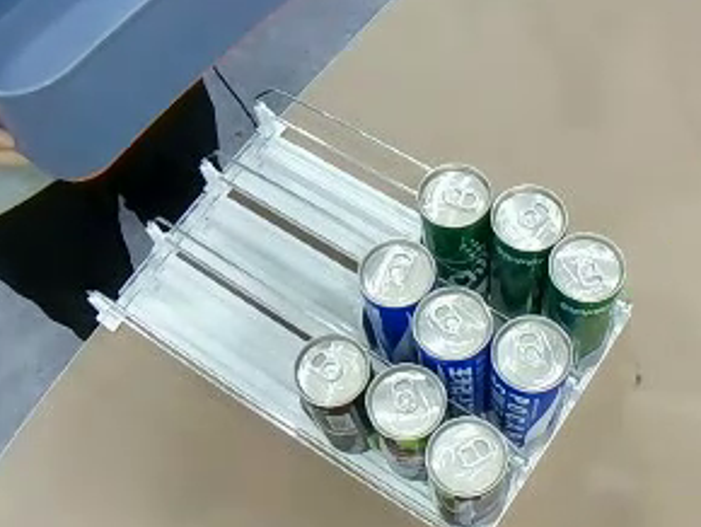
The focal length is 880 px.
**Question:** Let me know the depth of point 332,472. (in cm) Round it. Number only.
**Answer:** 66

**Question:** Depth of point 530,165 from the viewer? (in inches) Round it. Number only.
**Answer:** 30

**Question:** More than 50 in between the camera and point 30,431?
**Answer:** No.

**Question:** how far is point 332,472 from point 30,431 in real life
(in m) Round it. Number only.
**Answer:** 0.27

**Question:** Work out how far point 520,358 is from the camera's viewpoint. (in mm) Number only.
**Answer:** 530

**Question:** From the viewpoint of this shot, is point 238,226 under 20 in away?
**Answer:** No.

